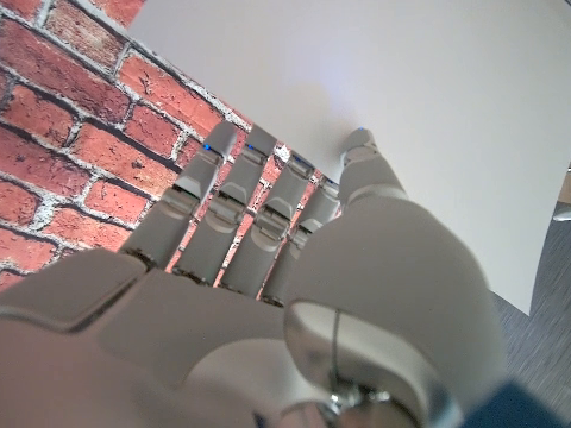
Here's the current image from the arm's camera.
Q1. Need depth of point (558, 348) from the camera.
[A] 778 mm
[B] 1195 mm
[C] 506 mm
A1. B

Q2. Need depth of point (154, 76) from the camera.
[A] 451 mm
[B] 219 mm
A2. A

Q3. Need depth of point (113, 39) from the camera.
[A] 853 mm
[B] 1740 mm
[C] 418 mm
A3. C

